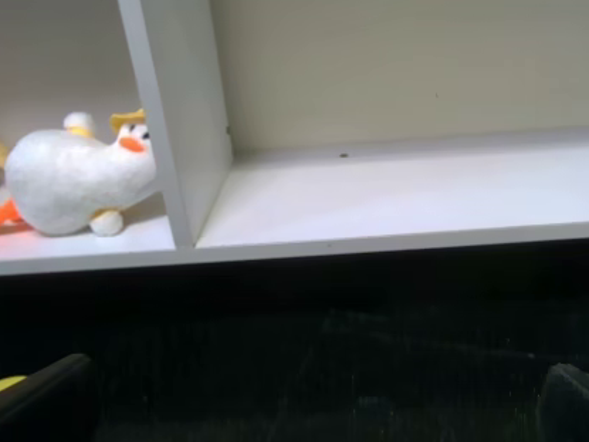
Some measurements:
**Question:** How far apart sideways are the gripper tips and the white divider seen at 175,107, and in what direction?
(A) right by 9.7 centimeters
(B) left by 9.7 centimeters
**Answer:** B

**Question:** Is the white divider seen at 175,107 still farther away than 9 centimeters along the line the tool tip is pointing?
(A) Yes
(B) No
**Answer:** A

